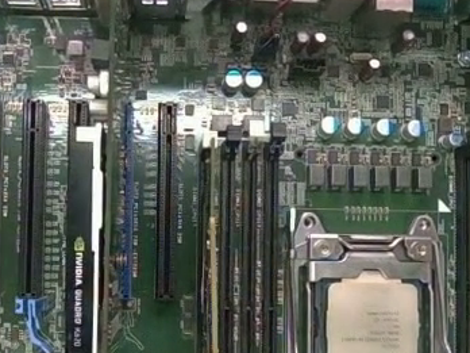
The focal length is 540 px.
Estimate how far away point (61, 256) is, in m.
0.24
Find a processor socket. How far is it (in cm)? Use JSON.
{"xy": [368, 322], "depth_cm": 24.5}
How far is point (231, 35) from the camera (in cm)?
25.1
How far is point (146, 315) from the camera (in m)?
0.25
